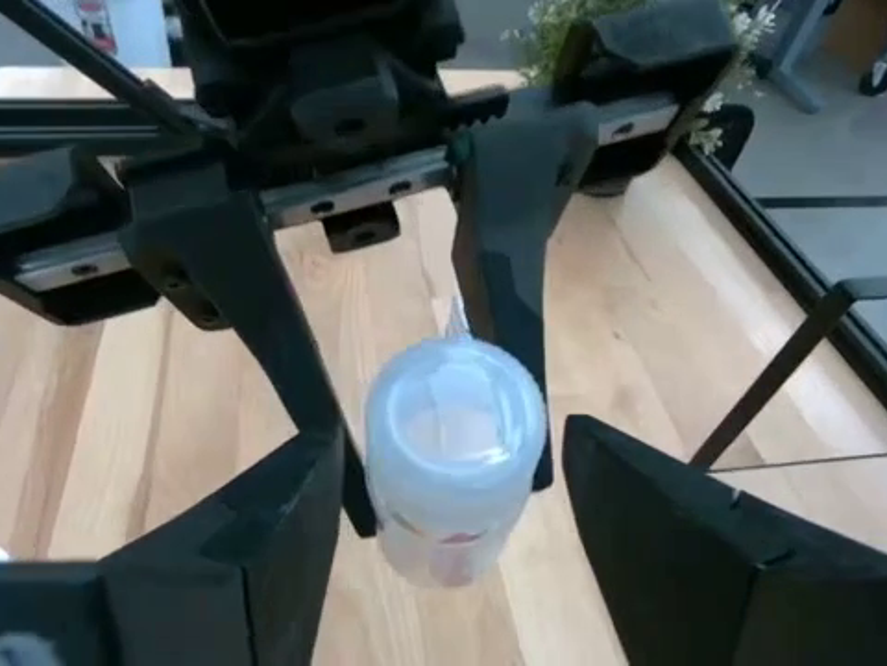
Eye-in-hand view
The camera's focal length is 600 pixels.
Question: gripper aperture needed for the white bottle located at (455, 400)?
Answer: 29 millimetres

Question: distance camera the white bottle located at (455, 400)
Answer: 105 millimetres

